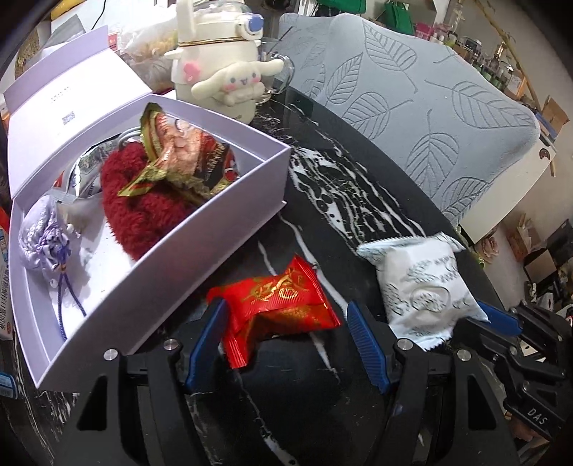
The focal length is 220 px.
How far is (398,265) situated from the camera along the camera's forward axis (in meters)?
0.121

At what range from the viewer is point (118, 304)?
0.258ft

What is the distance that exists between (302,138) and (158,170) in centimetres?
19.2

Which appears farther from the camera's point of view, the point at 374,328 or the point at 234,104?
the point at 234,104

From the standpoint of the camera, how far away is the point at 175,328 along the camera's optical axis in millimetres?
120

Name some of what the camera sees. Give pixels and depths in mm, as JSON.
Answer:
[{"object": "red packet", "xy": [276, 304], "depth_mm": 108}, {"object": "purple box", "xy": [221, 211], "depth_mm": 115}, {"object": "fuzzy red pouch", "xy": [139, 211], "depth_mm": 102}]

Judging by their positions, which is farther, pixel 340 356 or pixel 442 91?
pixel 442 91

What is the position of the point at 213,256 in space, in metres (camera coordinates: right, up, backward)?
(-0.045, -0.009, -0.133)

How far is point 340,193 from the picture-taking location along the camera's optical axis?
20.0cm

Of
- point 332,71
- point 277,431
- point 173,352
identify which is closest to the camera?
point 173,352

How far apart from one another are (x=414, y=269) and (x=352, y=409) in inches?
3.78

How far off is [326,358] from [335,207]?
0.409ft

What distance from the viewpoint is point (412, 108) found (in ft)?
0.890

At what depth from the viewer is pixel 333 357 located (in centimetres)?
12.3

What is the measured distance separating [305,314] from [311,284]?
0.67 inches

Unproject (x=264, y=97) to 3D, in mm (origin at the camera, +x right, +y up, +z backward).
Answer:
(-33, 223, -285)

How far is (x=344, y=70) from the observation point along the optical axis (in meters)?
0.326

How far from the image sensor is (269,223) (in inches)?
6.76
